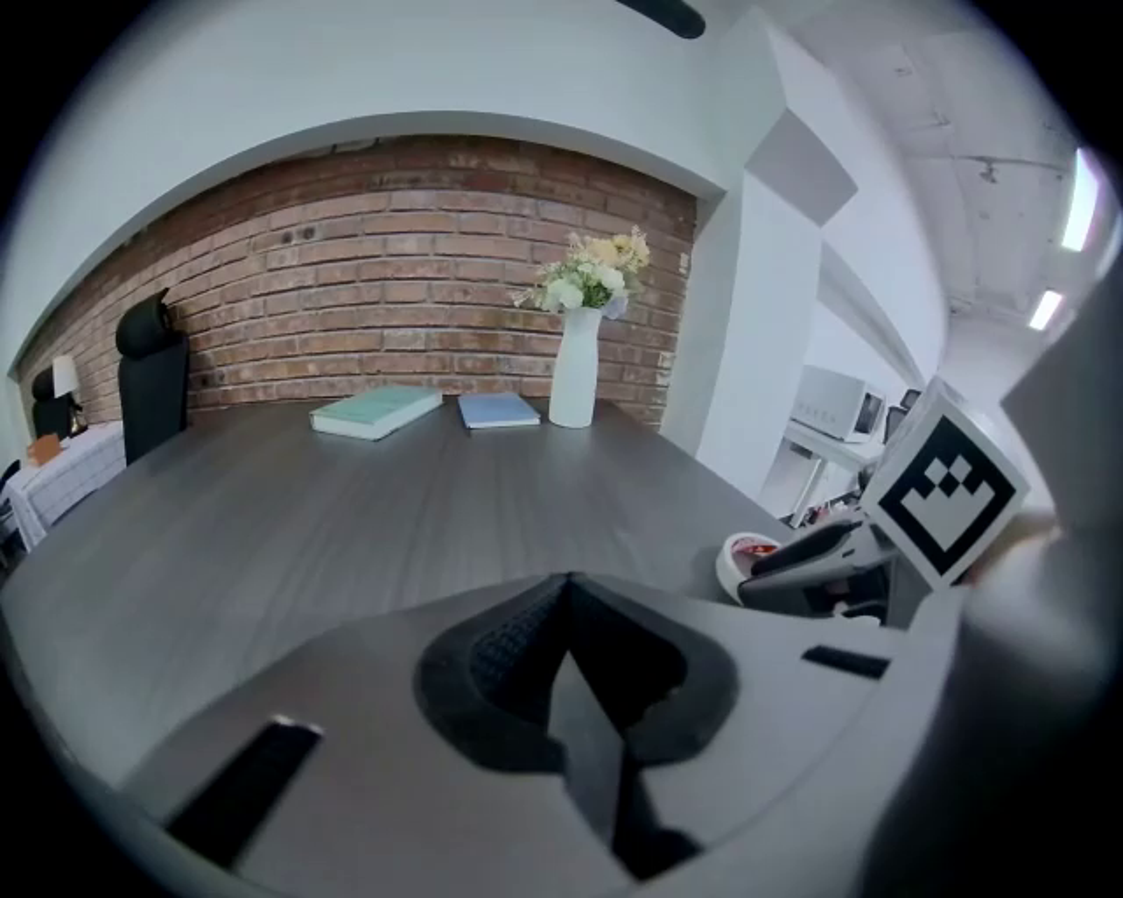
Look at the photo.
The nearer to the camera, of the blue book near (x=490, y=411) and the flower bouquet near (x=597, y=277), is the flower bouquet.
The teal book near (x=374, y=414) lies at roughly 411 mm from the camera.
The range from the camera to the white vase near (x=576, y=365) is 500 mm.
